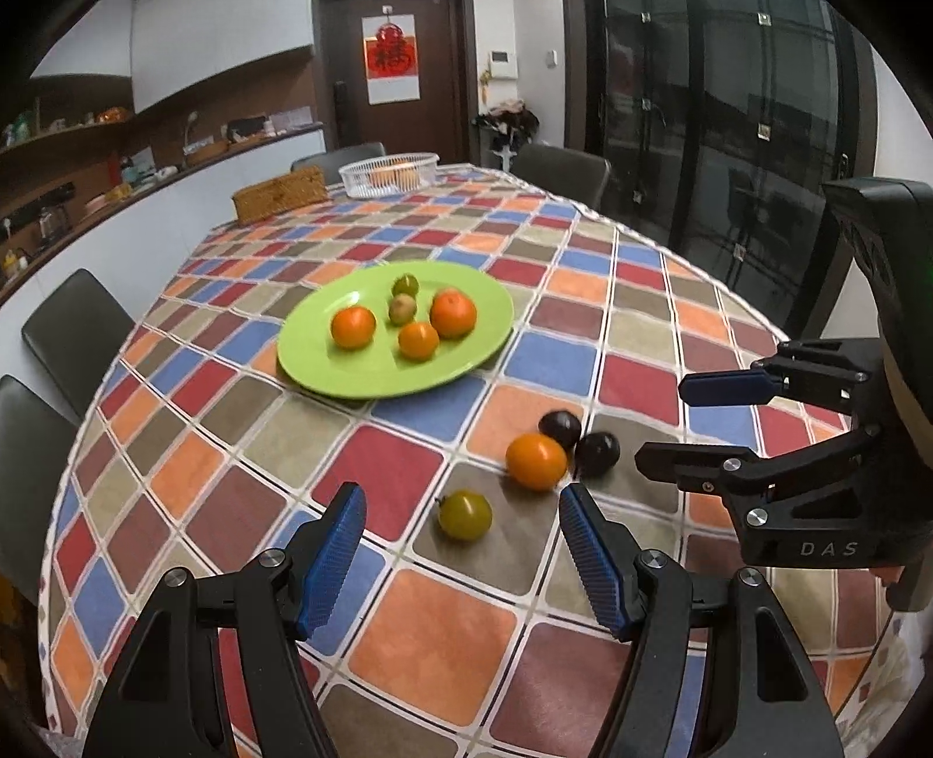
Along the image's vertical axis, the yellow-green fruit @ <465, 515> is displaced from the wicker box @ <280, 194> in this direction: down.
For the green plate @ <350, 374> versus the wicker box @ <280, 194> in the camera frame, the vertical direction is down.
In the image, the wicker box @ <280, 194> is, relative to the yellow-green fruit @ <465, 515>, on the left.
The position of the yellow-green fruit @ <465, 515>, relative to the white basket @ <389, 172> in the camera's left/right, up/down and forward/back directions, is 6.5 inches right, 22.3 inches down and 20.1 inches back.
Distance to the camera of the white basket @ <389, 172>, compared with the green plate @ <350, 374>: farther.
